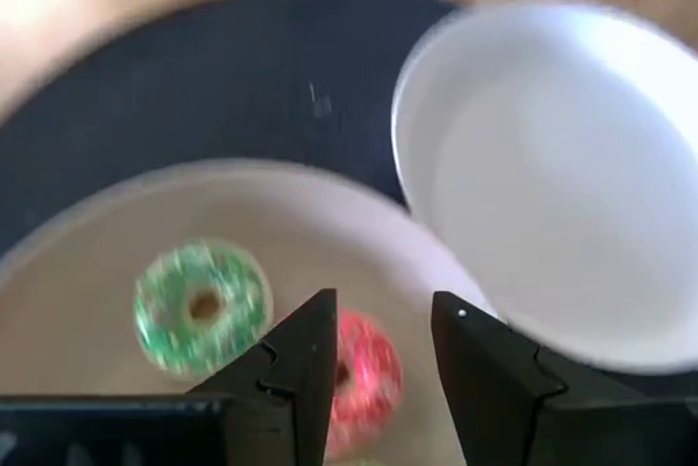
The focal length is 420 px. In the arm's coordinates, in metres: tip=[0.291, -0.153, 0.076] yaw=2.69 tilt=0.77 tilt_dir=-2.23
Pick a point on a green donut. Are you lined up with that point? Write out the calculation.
Green donut: at (201, 303)
Spot straight below the gripper: (355, 345)
Offset right in the picture ≈ -0.059 m
Offset up in the picture ≈ 0.016 m
Picture right, in the arm's axes = (cos(yaw), sin(yaw)) = (cos(2.69), sin(2.69)) = (-0.900, 0.436)
Picture up, in the arm's axes = (-sin(yaw), cos(yaw)) = (-0.436, -0.900)
Move = offset right · picture right + offset up · picture up = -0.059 · (-0.900, 0.436) + 0.016 · (-0.436, -0.900) = (0.046, -0.040) m
New position = tip + move = (0.291, -0.153) + (0.046, -0.040) = (0.337, -0.193) m
Distance to move = √(0.046² + (-0.040)²) = 0.061 m
Lined up (within 0.02 m)? 0.061 ≥ 0.02, so no
